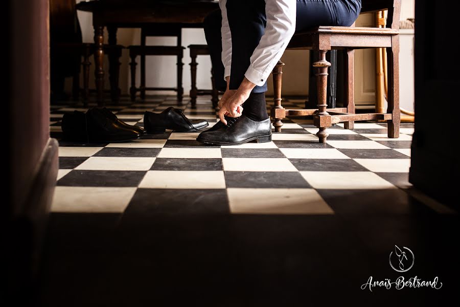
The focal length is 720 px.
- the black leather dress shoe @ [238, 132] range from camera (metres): 2.35
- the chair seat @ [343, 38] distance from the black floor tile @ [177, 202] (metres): 1.04
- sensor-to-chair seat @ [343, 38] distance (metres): 2.39
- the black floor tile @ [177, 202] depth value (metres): 1.63
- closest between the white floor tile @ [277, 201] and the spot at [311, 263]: spot at [311, 263]
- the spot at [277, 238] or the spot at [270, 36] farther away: spot at [270, 36]
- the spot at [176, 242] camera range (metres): 1.42
